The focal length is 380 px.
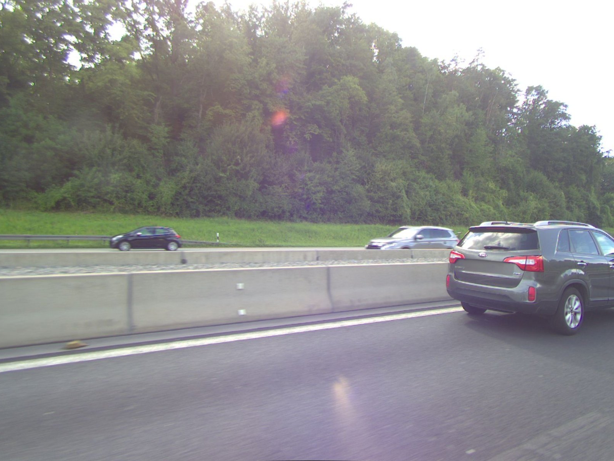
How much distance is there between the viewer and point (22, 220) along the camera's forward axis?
92.1 feet

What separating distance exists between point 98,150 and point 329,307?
126 feet

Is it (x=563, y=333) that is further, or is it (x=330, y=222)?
(x=330, y=222)

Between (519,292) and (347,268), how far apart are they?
333 cm

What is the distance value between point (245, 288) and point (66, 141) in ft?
130

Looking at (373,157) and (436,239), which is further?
(373,157)

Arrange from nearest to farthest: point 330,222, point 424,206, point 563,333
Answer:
point 563,333 < point 330,222 < point 424,206

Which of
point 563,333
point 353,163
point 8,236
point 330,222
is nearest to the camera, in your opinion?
point 563,333

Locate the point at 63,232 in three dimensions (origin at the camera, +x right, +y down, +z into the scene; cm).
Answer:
(-1779, 12, 2801)

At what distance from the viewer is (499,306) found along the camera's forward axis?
499 cm

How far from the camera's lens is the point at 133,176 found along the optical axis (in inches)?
1551

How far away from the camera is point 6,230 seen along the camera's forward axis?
26458 mm

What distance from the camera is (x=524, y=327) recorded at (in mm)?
5981

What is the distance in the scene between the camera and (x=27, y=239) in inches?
918

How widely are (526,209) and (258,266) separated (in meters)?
83.7

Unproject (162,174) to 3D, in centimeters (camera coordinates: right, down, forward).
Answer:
(-1563, -575, 4121)

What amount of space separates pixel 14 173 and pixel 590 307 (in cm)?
4178

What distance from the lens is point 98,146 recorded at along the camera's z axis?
3843cm

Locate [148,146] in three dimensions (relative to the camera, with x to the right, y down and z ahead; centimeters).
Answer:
(-1981, -1008, 4778)

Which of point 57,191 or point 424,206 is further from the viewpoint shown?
point 424,206

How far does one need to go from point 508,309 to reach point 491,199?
264 ft

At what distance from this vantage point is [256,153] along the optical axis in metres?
45.9

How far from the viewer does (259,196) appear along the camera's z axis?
45.0 metres
